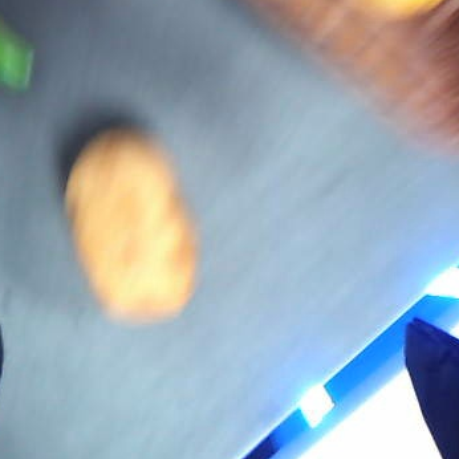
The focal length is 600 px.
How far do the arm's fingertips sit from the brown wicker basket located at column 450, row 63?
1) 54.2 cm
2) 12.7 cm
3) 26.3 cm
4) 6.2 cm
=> 3
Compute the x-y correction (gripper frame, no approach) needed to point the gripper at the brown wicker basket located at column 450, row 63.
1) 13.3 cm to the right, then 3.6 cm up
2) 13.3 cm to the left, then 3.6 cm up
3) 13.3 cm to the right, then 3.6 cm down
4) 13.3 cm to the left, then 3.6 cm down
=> 1
